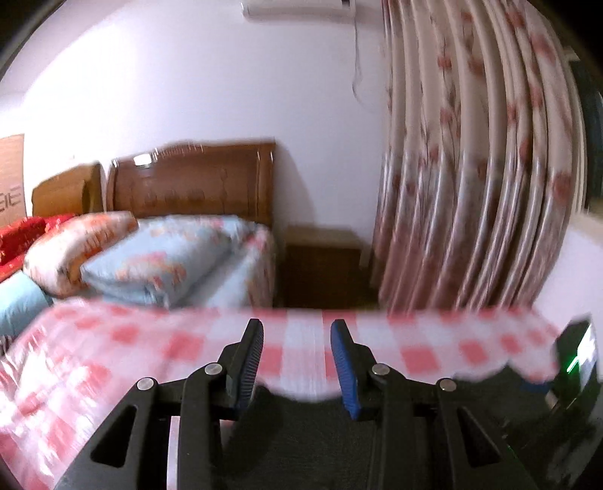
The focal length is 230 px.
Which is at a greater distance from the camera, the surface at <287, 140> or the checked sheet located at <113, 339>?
The surface at <287, 140> is farther.
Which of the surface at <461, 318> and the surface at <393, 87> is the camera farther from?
The surface at <393, 87> is the more distant one.
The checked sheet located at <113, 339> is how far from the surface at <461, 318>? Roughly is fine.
Roughly 62 cm.
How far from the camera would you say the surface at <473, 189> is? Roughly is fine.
It's about 58 cm away.
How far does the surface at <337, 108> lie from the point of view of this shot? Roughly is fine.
Roughly 134 cm.
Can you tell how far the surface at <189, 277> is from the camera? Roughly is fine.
76 cm from the camera.
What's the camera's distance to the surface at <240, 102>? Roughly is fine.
Approximately 134 cm.
